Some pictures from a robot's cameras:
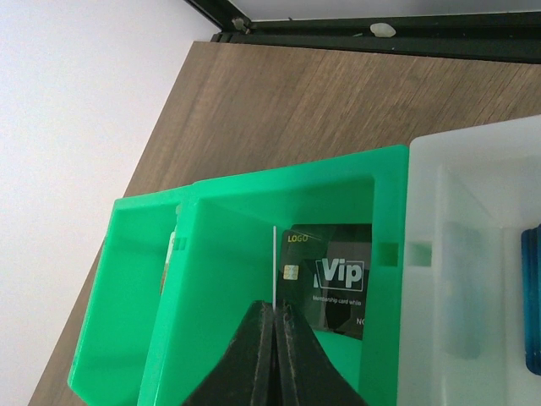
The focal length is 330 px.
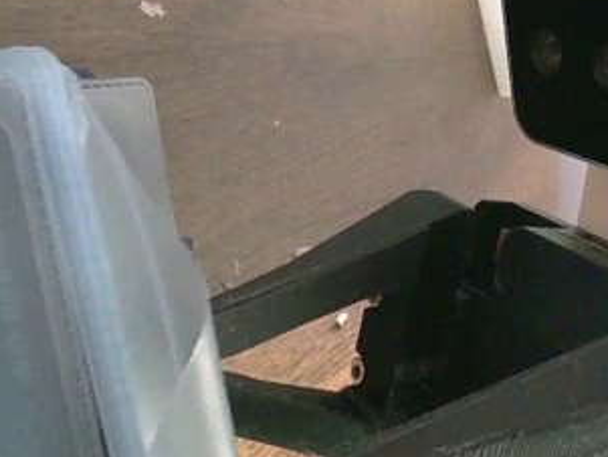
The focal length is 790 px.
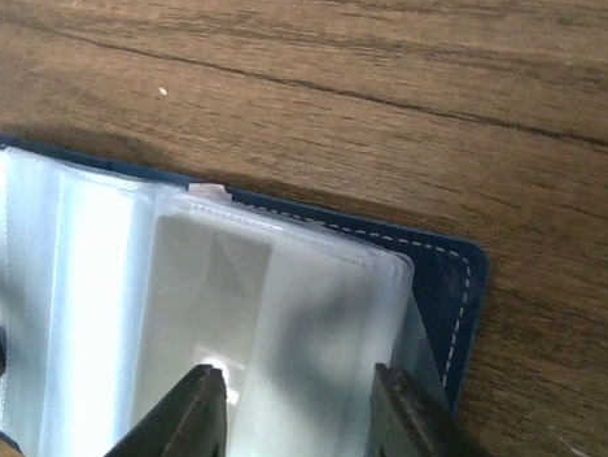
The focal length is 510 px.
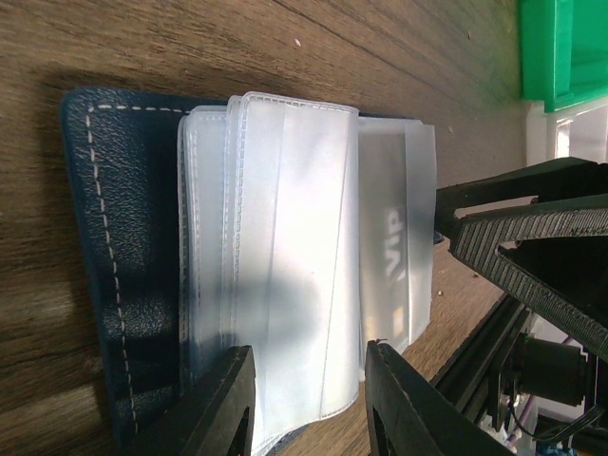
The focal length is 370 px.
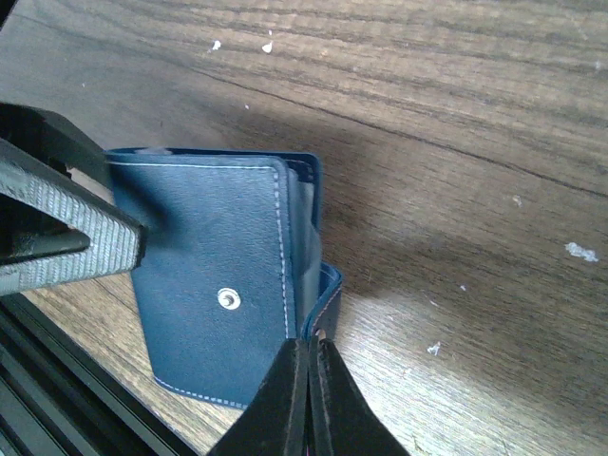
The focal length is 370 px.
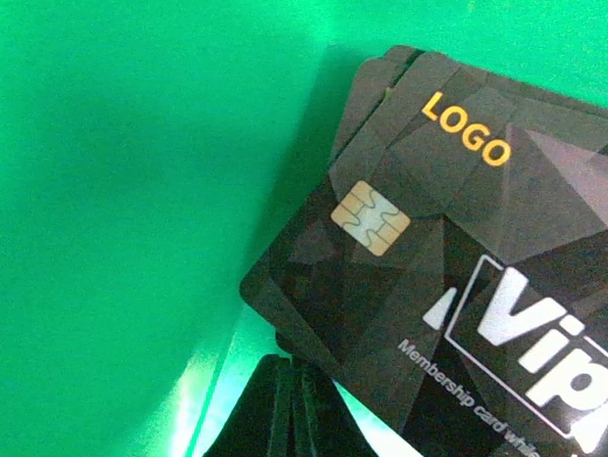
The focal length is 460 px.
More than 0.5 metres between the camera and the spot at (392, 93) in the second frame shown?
no
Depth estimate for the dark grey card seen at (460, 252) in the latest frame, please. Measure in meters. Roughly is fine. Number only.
0.08
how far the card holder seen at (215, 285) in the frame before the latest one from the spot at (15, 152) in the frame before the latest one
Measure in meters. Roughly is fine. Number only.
0.07
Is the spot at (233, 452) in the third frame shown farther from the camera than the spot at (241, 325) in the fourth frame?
yes
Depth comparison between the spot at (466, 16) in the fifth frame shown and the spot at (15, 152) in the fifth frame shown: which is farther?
spot at (466, 16) in the fifth frame shown
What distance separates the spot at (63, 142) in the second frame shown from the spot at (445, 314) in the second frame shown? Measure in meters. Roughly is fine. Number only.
0.11
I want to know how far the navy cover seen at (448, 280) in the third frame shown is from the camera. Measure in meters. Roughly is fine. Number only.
0.11
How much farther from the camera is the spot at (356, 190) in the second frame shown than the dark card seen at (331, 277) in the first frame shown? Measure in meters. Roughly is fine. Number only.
0.13
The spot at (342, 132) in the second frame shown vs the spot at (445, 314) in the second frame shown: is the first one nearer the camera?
no
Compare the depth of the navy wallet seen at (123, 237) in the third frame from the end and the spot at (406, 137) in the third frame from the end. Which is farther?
spot at (406, 137) in the third frame from the end
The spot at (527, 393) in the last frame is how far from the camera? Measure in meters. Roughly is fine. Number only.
0.07
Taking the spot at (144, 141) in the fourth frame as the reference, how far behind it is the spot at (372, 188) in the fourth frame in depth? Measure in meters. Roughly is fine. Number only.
0.06
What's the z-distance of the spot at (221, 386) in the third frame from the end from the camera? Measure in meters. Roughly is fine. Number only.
0.07
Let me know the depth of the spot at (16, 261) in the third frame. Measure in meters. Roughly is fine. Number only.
0.15
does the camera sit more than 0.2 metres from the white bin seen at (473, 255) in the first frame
no
